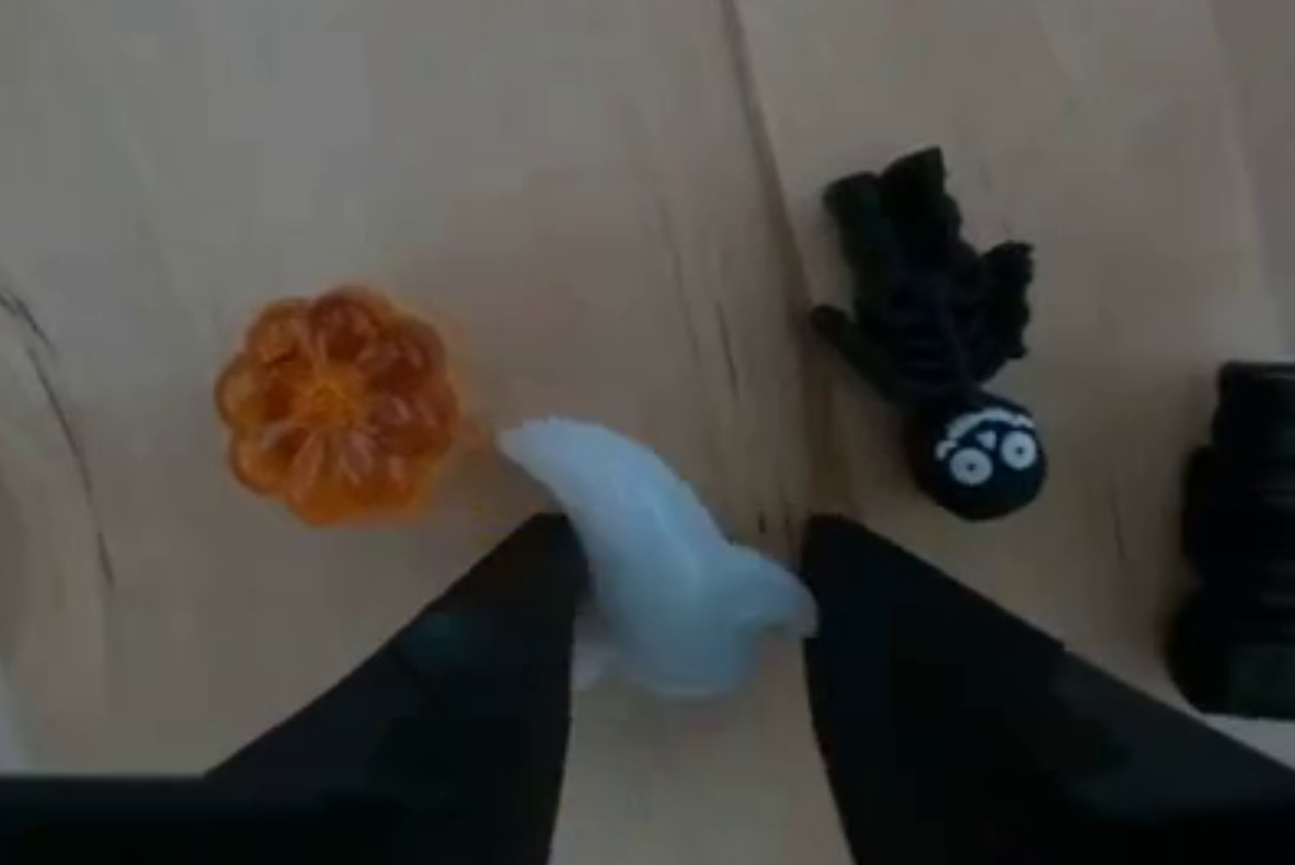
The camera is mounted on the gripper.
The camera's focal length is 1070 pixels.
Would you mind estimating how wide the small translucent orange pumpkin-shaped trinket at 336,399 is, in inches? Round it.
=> 1 in
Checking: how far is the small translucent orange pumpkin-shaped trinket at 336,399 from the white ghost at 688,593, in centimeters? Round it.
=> 4 cm
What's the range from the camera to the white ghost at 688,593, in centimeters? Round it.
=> 10 cm
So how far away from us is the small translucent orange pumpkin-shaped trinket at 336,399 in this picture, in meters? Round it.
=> 0.10 m
